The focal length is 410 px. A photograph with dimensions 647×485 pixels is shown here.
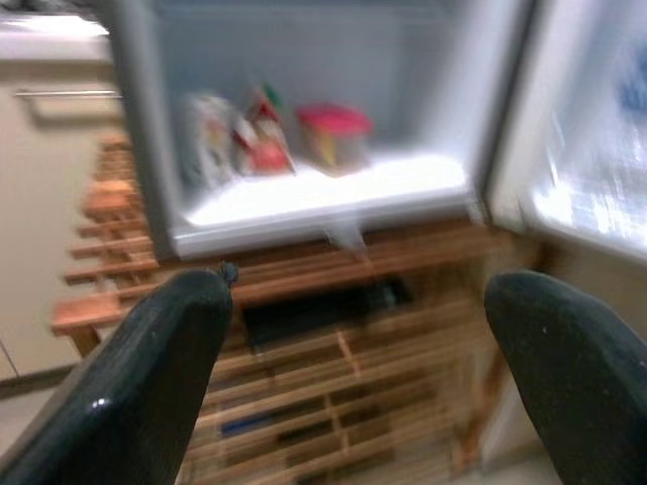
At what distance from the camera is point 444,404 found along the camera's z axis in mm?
836

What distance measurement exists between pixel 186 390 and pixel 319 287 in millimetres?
345

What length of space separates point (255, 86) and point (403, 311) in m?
0.40

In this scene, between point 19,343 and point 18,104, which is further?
point 19,343

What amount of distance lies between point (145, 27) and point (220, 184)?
192 millimetres

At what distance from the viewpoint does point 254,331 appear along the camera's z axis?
56.9cm

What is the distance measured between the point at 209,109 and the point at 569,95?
13.51 inches

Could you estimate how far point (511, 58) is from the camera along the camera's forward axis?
0.43 metres

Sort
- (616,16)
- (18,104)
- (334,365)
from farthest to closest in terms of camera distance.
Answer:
(18,104) > (334,365) > (616,16)

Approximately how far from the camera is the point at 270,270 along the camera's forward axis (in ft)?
1.45

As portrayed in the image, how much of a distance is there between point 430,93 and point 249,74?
244mm

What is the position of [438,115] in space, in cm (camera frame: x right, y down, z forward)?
(15.0, -17.3, 55.9)

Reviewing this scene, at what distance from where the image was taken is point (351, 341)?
59.6 cm

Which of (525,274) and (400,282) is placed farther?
(400,282)

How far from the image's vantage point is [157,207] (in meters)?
0.39

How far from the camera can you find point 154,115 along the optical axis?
35.1 cm

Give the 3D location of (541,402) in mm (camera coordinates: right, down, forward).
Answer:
(43, 32, 82)

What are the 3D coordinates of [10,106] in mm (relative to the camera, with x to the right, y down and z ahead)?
(-515, -221, 663)

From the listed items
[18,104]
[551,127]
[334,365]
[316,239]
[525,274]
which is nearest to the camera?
[525,274]

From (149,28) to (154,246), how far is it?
0.20 meters

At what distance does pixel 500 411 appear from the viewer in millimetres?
779

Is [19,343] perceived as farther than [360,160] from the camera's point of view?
Yes

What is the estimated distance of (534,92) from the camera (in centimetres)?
41.1
